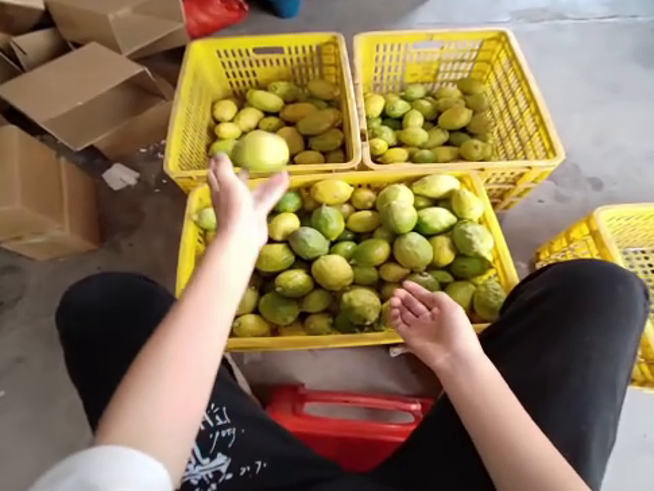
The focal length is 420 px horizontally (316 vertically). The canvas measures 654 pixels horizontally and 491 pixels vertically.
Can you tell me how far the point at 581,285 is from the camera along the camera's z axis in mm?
397

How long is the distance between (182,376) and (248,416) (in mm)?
199

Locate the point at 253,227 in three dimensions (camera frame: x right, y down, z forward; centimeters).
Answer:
(-7.0, -2.4, 40.2)

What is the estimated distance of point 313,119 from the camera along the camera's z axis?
880 mm

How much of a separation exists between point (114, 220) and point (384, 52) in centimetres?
81.3

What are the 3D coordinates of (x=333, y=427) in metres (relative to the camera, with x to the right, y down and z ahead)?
(0.009, 0.315, 0.590)

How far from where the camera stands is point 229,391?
50.2 cm

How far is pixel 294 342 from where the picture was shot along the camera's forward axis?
58.1 centimetres

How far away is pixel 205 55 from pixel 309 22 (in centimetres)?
55.0

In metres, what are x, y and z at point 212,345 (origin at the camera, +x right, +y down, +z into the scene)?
(-0.093, 0.105, 0.353)

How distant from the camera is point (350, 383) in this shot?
2.630ft

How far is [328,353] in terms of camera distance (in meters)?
0.820

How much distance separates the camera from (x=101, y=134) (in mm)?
958

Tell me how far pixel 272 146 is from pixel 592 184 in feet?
2.704

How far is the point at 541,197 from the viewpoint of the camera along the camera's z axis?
3.023 feet

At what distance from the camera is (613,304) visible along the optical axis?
0.390m
